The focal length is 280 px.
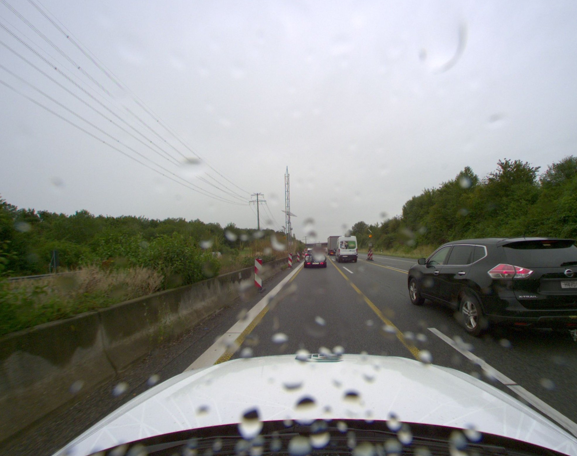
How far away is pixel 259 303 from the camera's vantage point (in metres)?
7.98

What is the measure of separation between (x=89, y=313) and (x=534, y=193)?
32.7 meters

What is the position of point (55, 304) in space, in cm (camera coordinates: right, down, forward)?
(-235, 78, 309)

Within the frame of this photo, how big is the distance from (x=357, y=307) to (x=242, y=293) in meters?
3.91

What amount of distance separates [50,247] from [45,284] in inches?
1286

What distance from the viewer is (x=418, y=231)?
52561mm

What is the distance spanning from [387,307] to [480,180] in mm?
36102

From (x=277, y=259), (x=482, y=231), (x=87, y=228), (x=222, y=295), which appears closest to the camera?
(x=222, y=295)

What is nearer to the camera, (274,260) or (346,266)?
(274,260)

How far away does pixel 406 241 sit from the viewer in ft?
180

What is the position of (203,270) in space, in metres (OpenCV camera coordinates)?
(-1.98, 1.01, 6.90)

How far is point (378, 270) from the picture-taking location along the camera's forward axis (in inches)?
732

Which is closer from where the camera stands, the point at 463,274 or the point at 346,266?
the point at 463,274

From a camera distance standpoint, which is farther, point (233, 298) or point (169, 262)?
point (233, 298)

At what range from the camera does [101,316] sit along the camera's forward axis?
12.2 feet

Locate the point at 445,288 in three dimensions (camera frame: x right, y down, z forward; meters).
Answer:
(3.22, 1.22, 5.46)

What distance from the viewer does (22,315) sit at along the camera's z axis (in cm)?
288

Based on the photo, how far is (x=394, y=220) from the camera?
74574mm

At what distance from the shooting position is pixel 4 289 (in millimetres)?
2907

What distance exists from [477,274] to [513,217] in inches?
1087

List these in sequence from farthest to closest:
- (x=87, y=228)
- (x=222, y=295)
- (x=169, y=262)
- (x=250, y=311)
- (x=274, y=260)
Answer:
(x=87, y=228) > (x=274, y=260) > (x=222, y=295) > (x=250, y=311) > (x=169, y=262)

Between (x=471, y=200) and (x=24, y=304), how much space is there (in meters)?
38.9

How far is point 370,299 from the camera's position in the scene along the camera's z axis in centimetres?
808
